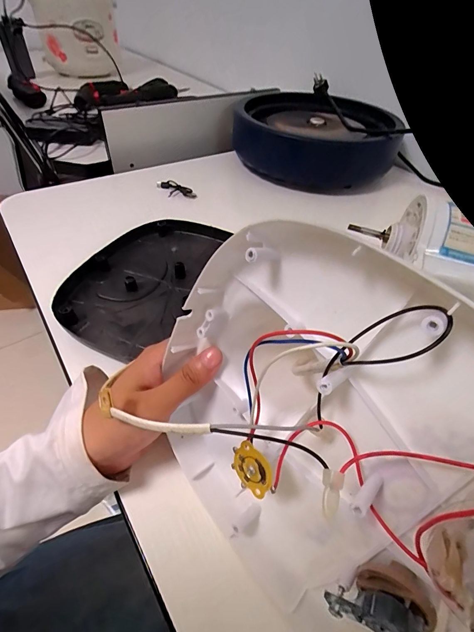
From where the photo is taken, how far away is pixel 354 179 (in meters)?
0.570

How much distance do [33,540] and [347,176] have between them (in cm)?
60.6

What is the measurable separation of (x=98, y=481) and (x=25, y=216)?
1.702ft

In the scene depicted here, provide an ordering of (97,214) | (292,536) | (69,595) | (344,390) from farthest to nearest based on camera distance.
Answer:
(97,214), (69,595), (292,536), (344,390)

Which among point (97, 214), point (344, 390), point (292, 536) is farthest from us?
point (97, 214)

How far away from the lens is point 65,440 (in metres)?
0.207

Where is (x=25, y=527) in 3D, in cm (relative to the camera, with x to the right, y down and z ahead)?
(-13.8, 13.7, 21.6)

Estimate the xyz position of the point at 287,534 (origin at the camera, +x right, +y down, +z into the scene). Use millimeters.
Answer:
(32, 139, 210)

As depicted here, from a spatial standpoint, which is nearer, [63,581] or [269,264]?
[269,264]

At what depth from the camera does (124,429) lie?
0.658ft

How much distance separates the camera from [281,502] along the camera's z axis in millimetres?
212

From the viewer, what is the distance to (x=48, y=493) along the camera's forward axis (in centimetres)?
20.8

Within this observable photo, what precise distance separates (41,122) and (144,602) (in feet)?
2.577

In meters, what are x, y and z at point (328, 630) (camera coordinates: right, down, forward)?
(0.051, 0.177, 0.187)

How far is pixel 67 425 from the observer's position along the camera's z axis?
0.212 metres

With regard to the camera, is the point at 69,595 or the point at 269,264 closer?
the point at 269,264

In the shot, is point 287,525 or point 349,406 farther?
point 287,525

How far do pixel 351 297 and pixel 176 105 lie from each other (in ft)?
2.088

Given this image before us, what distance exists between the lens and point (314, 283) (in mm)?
175

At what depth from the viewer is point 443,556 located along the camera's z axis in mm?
123

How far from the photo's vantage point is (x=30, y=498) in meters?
0.208

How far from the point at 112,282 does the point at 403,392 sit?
31.6 centimetres

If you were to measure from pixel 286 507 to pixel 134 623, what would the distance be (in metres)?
0.288
